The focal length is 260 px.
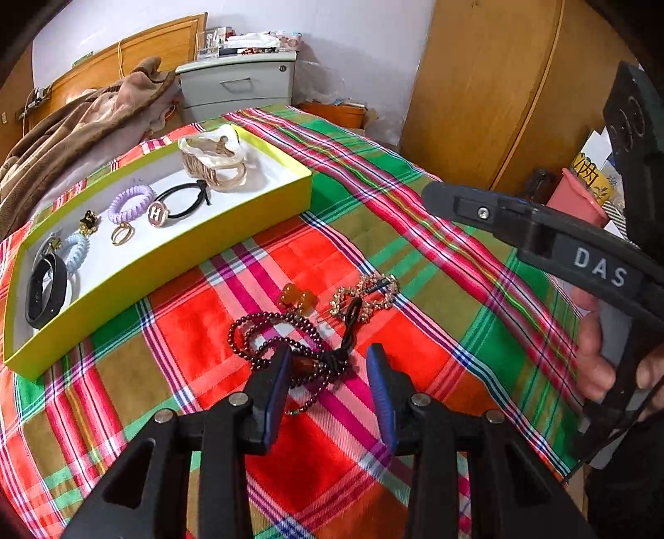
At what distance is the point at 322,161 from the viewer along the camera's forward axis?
23.9 cm

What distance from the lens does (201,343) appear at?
0.407 ft

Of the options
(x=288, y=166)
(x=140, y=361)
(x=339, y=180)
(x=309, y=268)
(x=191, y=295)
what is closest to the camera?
(x=140, y=361)

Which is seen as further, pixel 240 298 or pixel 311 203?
pixel 311 203

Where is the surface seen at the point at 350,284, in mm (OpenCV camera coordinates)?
(14, 0, 159)

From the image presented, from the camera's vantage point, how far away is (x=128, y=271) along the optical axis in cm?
11.1

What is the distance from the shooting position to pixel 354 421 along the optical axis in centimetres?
11.2

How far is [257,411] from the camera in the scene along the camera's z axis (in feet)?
0.240

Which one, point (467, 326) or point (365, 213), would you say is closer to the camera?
point (467, 326)

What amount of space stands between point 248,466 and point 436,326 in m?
0.132

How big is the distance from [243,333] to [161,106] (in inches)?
34.80

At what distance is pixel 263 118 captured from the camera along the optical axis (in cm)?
30.8

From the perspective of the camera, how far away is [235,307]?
14.0 centimetres

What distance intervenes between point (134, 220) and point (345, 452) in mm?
231

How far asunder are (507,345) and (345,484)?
138 mm

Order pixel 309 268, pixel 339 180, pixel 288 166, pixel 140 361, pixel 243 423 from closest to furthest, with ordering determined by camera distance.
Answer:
pixel 243 423
pixel 140 361
pixel 309 268
pixel 288 166
pixel 339 180

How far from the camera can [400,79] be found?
95.3 cm

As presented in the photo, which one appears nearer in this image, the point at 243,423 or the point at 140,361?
the point at 243,423

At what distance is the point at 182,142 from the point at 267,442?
0.242 meters

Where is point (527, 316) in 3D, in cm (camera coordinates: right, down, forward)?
(16.3, 2.6, 16.1)

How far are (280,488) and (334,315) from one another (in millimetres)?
98

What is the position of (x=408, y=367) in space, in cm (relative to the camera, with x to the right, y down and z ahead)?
(4.4, 4.6, 13.2)

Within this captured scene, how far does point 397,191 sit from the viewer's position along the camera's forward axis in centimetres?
22.7
